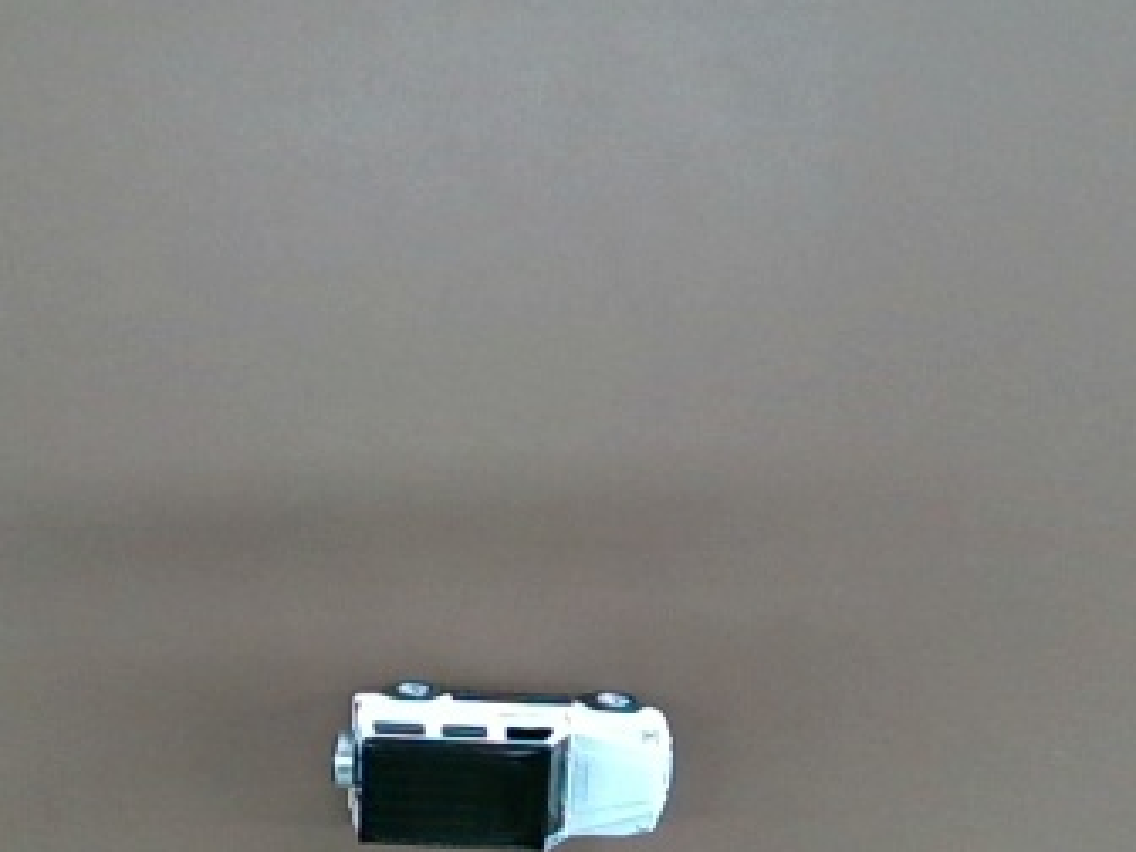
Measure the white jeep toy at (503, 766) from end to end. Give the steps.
True size: about 13.0 cm
Edges: (335, 759), (669, 774)
Size in pixels = sqrt((669 - 335)^2 + (774 - 759)^2) = 334 px
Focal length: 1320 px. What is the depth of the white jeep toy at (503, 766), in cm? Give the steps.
Distance from the camera = focal length * true size / size in pixels = 1320 * 13.0 / 334 = 51.4 cm
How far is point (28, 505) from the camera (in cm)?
52.7
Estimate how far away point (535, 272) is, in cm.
51.1
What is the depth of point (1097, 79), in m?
0.50
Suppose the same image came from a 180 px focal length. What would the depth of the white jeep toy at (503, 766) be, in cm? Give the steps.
Distance from the camera = focal length * true size / size in pixels = 180 * 13.0 / 334 = 7.0 cm
